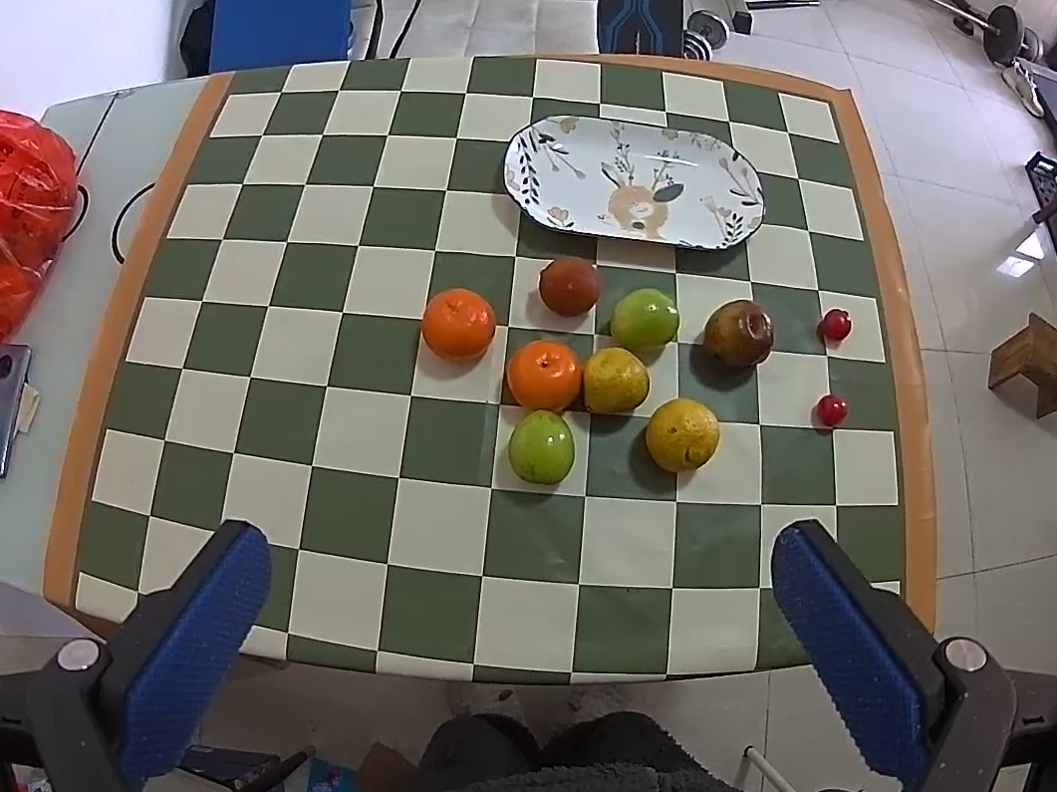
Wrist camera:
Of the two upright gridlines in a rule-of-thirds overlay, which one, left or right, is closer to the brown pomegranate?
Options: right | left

right

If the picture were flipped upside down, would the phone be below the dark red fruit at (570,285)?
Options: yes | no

no

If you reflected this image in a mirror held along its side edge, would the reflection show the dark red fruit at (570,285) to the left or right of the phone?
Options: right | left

left

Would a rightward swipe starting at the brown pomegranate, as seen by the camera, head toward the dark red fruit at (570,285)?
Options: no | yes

no

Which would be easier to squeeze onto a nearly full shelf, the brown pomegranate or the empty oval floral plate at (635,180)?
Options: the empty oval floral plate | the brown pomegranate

the brown pomegranate

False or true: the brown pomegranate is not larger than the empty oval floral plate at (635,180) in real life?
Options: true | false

true

